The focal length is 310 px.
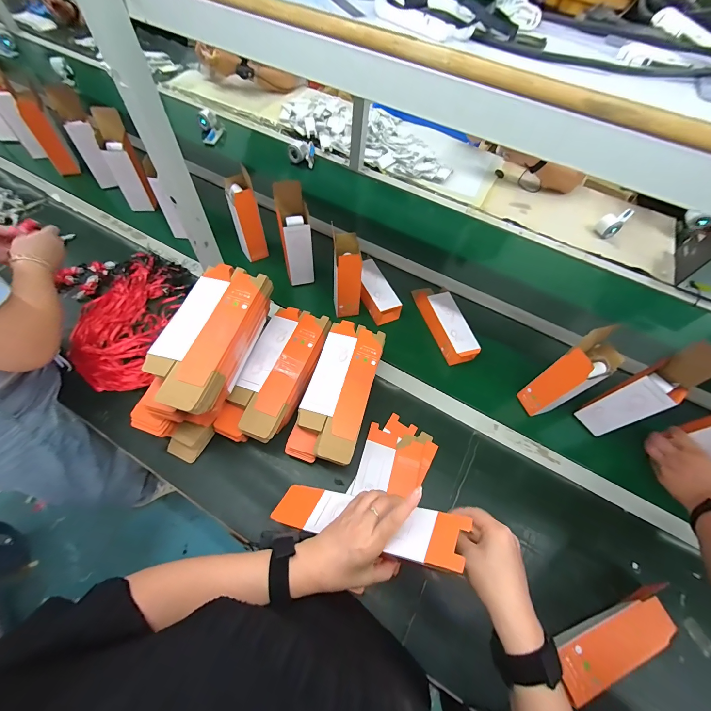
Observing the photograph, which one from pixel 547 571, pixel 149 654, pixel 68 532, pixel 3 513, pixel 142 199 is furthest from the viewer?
pixel 3 513

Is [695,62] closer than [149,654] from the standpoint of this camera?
No

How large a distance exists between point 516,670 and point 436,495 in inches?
12.52

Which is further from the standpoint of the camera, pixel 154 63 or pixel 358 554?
pixel 154 63

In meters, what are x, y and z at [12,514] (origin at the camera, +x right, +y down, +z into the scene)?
(-1.463, 0.680, 1.334)

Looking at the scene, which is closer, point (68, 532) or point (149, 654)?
point (149, 654)

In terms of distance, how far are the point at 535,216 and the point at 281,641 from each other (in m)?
1.303

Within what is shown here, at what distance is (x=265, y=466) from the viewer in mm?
603

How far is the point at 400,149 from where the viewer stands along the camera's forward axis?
1.216 meters

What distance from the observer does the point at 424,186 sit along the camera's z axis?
1.144 metres

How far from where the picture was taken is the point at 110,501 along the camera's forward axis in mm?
1006

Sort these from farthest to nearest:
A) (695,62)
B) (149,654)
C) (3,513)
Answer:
(3,513), (695,62), (149,654)

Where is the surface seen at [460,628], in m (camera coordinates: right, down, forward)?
(0.169, 0.441, 0.504)

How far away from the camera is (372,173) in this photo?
117.2cm

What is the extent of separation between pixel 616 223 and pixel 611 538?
98.0cm

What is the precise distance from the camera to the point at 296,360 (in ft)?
2.042

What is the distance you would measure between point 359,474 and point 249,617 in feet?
1.045

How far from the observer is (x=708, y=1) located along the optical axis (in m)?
0.353

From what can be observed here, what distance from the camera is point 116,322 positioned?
0.732 m

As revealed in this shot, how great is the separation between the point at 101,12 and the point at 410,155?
38.89 inches

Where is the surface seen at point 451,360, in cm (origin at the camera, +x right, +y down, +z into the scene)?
(22.8, 1.2, 74.4)

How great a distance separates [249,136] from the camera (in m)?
1.587

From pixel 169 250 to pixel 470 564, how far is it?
3.312 ft
